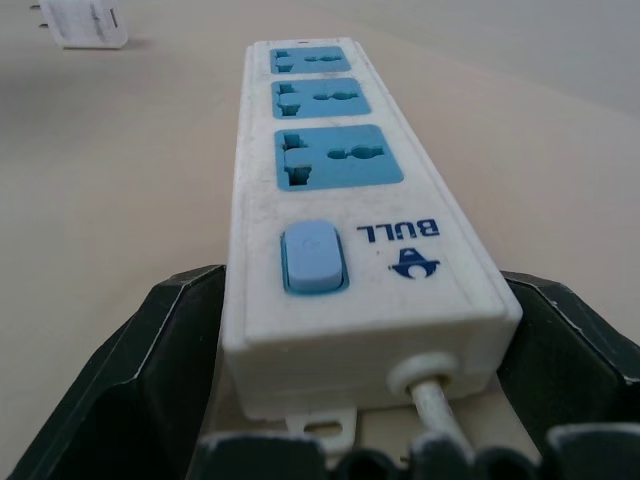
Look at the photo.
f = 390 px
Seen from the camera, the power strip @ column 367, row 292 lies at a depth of seventy-three millimetres.
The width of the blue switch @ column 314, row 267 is eleven millimetres.
